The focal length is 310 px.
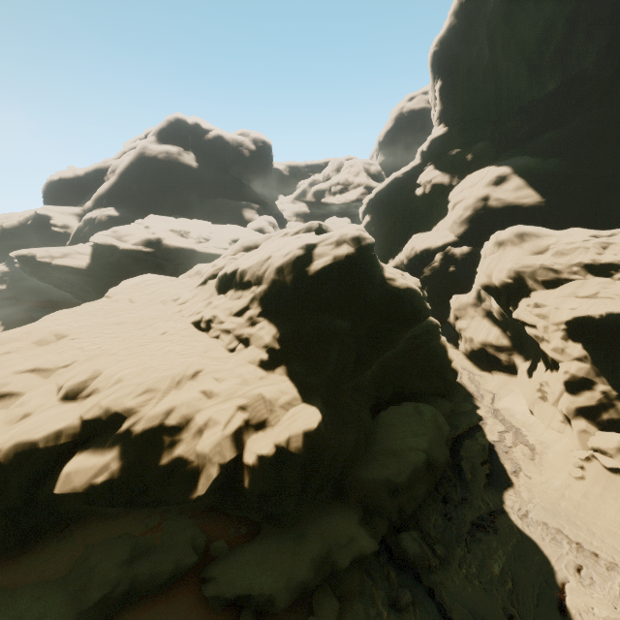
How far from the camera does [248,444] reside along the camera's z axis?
9.64m

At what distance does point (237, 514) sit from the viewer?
10711 millimetres

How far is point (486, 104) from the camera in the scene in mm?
38000

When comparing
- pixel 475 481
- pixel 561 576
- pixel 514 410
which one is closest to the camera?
pixel 561 576

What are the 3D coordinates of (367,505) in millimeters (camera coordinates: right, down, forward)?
(2195, 7433, 11805)

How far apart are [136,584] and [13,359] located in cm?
1095

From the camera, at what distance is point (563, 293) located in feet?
60.2

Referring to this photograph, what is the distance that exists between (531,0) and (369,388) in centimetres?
4157

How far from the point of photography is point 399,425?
1493 cm

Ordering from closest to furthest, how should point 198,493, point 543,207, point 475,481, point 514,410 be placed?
point 198,493, point 475,481, point 514,410, point 543,207

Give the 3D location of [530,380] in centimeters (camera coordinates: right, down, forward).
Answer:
(1372, 437, 1930)

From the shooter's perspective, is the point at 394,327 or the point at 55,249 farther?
the point at 55,249

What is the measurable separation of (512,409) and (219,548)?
1832cm

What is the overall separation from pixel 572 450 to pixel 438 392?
23.7 feet

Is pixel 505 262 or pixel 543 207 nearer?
pixel 505 262

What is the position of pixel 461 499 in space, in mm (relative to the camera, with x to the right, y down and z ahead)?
(6346, 7928, 12977)

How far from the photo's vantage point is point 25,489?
31.5 ft

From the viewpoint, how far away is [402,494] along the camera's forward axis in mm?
12094

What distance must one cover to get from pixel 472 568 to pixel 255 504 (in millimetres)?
7672

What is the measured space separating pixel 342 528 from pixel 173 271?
145 feet

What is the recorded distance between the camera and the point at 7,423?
1069 centimetres

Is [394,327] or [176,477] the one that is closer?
[176,477]

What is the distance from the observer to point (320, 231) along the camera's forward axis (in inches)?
786
